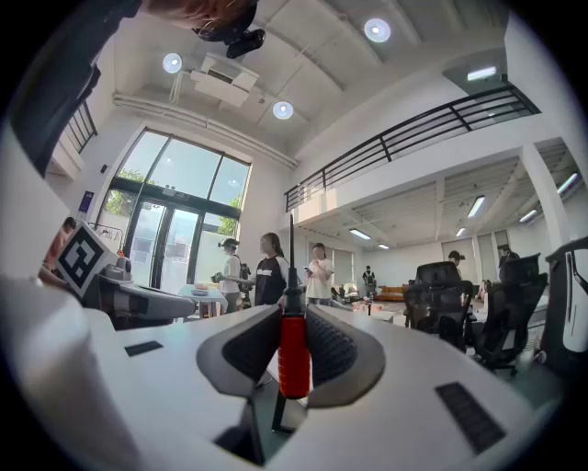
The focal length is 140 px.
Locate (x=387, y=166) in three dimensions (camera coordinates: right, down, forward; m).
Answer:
(1.484, -1.105, 1.851)

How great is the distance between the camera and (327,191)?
2808 mm

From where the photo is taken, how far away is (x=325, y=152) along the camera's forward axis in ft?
11.427

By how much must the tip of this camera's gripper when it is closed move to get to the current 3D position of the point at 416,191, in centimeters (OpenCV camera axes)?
(235.4, -89.6, 198.6)

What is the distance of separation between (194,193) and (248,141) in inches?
88.16

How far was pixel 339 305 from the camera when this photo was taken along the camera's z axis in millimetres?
4587

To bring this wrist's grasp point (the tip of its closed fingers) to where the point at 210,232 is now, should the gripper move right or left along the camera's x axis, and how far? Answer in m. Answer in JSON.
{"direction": "left", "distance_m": 2.126}

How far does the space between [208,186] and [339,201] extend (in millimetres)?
3355

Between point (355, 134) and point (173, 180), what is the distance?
4672 mm

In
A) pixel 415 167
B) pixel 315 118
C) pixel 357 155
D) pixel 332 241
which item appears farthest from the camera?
pixel 332 241

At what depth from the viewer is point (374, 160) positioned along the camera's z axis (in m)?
2.267

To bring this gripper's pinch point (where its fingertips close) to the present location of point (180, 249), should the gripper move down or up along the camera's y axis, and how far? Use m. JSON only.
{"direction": "down", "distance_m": 0.279}

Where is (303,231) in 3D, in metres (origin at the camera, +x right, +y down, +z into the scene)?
(0.277, -0.133, 4.577)

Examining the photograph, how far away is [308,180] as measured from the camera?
375.5 cm

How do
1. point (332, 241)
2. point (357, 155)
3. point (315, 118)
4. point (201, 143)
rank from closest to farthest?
point (357, 155) < point (201, 143) < point (315, 118) < point (332, 241)

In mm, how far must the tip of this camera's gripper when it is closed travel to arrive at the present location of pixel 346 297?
6603

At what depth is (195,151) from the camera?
309.4cm

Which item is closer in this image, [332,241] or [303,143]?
[303,143]

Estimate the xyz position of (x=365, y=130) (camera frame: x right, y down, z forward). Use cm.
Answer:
(162.6, -245.1, 254.7)

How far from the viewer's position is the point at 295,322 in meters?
0.094

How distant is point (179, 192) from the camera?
274.0 centimetres

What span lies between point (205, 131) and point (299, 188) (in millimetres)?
3362

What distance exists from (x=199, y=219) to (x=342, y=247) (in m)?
5.334

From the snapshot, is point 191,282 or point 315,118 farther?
point 315,118

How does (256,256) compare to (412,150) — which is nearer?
(412,150)

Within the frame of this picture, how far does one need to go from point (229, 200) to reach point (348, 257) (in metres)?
5.557

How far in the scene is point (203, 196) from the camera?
3146 millimetres
